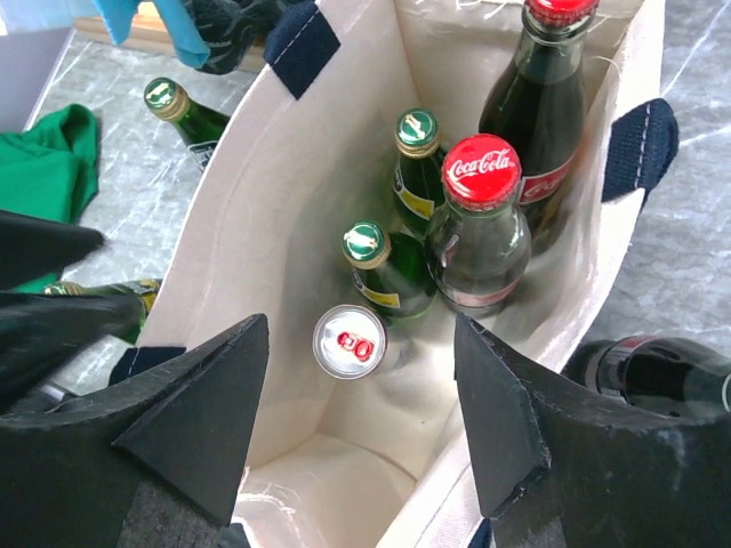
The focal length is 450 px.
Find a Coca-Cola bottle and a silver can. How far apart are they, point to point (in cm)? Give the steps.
Coca-Cola bottle: pixel (533, 109), depth ≈ 22.4 cm
Silver can: pixel (354, 347), depth ≈ 30.7 cm
Offset in the image plane ≈ 16.3 cm
Depth offset = 30.7 − 22.4 = 8.3 cm
Total distance = √(offset in the image plane² + depth offset²) = √(16.3² + 8.3²) = 18.3 cm
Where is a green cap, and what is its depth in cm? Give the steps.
Position in the image: (367, 244)
Opposite edges: (348, 228), (382, 262)
Apparent size = √((382 − 348)² + (262 − 228)²) = 48 px
Physical size ≈ 2.8 cm
Distance = focal length × physical size ÷ apparent size = 450 × 2.8 ÷ 48 = 26.2 cm
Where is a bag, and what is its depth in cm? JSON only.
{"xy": [359, 462], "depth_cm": 34.7}
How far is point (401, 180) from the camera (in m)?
0.330
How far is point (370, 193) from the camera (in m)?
0.381
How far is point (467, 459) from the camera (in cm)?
19.7
